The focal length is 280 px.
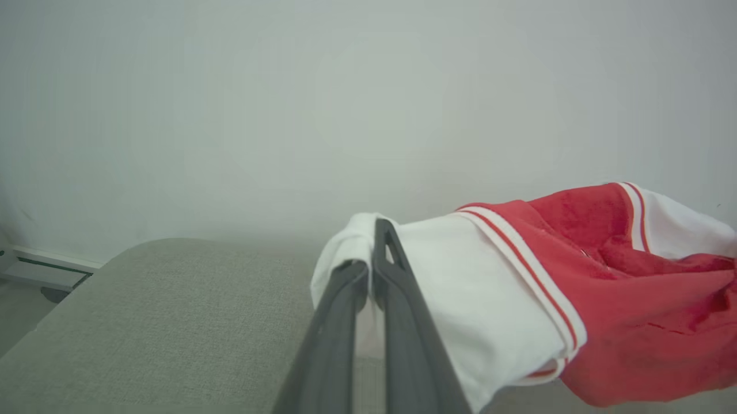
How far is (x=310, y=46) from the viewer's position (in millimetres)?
402

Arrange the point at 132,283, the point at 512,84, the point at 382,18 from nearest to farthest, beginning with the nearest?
the point at 132,283 → the point at 382,18 → the point at 512,84

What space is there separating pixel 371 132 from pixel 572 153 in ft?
1.12

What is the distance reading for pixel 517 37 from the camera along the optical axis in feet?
1.28

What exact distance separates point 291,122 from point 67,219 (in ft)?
1.75

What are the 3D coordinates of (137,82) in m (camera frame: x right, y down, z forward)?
(-0.358, -0.184, 0.430)

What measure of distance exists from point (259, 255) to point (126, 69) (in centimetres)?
35.5

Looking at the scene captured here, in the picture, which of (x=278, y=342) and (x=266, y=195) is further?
(x=266, y=195)

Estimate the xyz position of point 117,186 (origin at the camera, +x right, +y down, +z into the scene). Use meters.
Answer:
(-0.468, -0.025, 0.518)

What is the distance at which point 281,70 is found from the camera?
0.42 meters

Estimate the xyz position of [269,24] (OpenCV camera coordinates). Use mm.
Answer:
(-135, -246, 390)

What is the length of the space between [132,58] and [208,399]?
1.573ft

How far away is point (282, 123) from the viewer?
17.96 inches

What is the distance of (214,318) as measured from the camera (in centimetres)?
29.6

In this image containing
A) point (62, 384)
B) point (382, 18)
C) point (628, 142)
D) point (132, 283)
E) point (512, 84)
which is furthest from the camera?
point (628, 142)

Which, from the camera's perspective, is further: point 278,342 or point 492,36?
point 492,36

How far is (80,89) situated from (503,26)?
0.66 meters

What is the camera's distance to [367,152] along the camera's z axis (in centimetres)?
47.5

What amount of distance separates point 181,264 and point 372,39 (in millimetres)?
399

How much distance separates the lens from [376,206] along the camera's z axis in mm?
525

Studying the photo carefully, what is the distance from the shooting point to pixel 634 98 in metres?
0.42

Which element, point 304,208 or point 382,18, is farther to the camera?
point 304,208

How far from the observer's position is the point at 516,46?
0.40 meters
